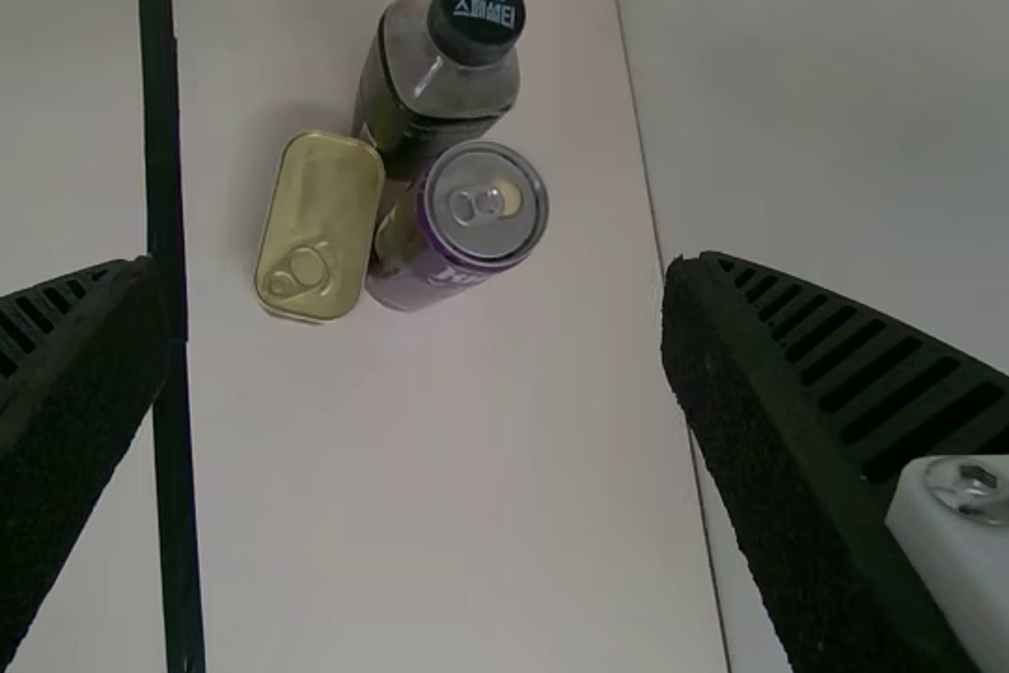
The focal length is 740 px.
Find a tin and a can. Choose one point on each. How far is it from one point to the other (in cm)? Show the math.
Tin: pixel (314, 252), depth ≈ 38.3 cm
Can: pixel (472, 219), depth ≈ 29.9 cm
Offset across the image ≈ 8.4 cm
Depth offset = 38.3 - 29.9 = 8.4 cm
Total distance = sqrt(offset across the image^2 + depth offset^2) = sqrt(8.4^2 + 8.4^2) = 11.9 cm
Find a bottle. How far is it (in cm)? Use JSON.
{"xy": [439, 81], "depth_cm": 33.2}
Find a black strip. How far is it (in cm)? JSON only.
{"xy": [157, 34], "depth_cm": 43.0}
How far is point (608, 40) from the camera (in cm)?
52.8
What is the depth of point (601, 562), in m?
0.44
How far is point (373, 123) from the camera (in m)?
0.38
